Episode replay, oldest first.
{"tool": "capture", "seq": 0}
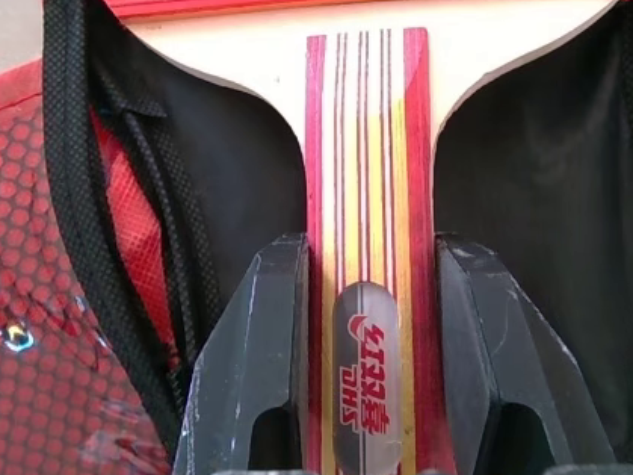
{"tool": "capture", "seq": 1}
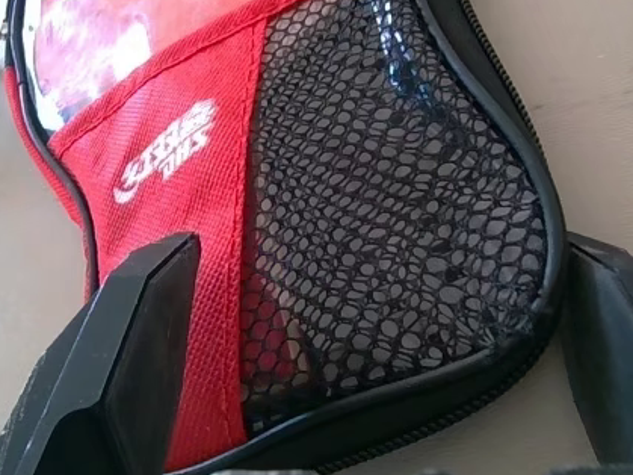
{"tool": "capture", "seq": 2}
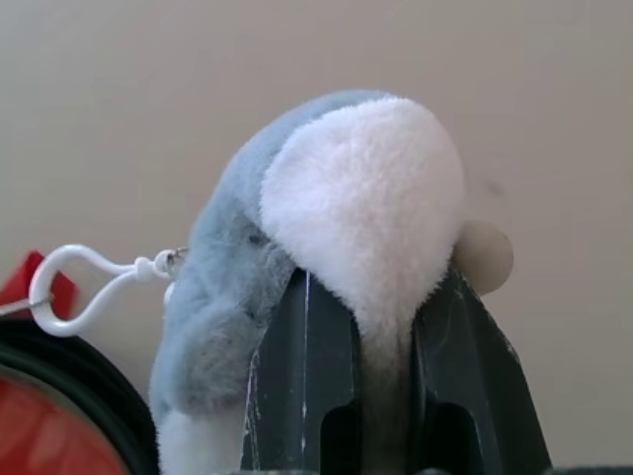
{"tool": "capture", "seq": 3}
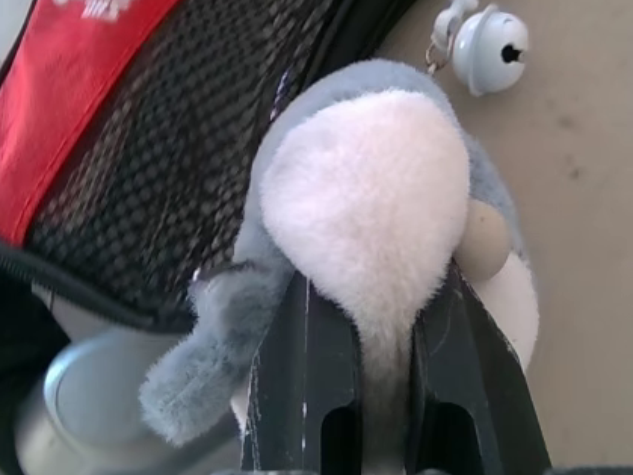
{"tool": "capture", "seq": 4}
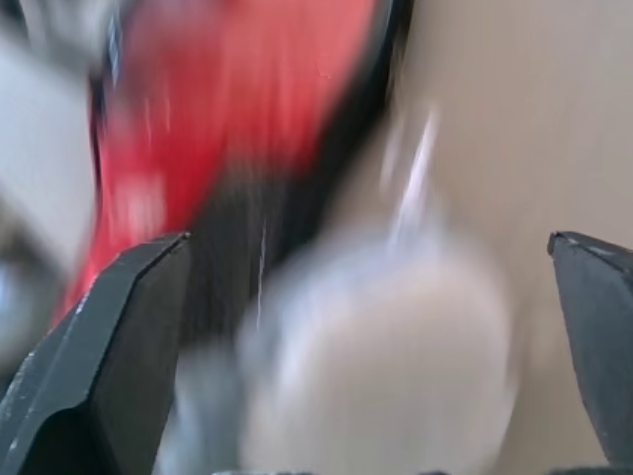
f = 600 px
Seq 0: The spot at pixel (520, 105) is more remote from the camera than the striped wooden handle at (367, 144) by 0.8 inches.
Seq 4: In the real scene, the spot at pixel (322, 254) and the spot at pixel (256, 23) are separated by 4.6 inches, point to point.
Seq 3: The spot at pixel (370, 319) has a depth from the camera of 3.5 inches.
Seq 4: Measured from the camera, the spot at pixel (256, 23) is 10.8 inches away.
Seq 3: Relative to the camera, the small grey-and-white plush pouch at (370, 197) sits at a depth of 3.6 inches.
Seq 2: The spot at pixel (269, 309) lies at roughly 4.1 inches from the camera.
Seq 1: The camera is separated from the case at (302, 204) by 5.6 inches.
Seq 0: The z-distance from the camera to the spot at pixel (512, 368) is 3.2 inches.
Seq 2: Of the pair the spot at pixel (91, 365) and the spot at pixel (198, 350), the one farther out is the spot at pixel (91, 365).
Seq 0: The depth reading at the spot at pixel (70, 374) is 5.8 inches.
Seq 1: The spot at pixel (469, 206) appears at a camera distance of 4.9 inches.
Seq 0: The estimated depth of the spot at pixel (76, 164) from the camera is 5.5 inches.
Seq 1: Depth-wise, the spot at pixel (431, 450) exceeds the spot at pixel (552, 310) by 0.8 inches.
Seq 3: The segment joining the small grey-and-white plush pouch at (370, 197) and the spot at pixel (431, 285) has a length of 0.7 inches.
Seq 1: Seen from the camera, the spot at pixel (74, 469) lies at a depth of 2.9 inches.
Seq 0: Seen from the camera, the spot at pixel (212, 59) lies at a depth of 5.1 inches.
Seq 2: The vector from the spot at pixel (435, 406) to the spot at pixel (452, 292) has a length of 0.9 inches.
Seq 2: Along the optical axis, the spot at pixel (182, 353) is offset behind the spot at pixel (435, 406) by 1.1 inches.
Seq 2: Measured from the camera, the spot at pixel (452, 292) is 3.8 inches away.
